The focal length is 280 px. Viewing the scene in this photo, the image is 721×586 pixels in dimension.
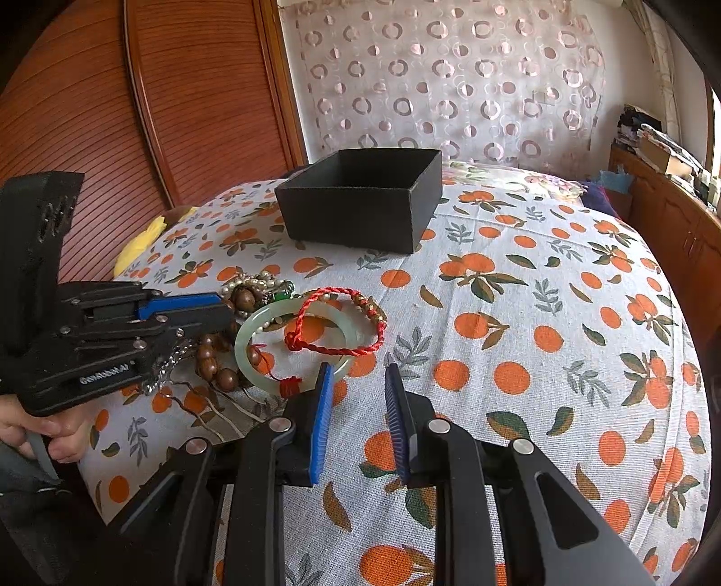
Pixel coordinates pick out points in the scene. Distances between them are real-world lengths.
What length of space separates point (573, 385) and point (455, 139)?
208.0cm

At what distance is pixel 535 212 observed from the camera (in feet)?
0.83

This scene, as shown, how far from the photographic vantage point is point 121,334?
0.309ft

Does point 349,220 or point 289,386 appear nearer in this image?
point 289,386

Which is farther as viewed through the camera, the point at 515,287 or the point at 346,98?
the point at 346,98

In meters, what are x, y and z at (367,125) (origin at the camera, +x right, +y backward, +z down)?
(0.067, -1.845, -1.387)

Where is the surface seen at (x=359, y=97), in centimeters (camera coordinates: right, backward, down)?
(0.8, -168.8, -157.0)

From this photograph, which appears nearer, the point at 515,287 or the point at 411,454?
the point at 411,454

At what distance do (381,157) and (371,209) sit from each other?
0.417 ft

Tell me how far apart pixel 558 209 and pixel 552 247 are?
98 millimetres

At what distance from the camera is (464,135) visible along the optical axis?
163.0 centimetres

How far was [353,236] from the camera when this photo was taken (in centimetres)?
22.9

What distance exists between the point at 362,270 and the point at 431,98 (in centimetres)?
200.5

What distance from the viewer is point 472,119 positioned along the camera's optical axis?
1521 mm

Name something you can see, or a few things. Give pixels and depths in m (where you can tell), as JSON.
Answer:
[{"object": "pale jade bangle", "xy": [240, 342]}, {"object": "red cord bracelet", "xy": [342, 349]}, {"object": "brown wooden bead bracelet", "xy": [207, 360]}, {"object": "open black box", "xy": [360, 203], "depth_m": 0.203}, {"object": "wooden wardrobe", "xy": [135, 135]}]

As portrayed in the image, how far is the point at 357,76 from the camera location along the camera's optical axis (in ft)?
5.13

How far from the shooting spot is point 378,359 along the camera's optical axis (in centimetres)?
15.3

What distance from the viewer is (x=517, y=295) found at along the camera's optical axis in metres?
0.17
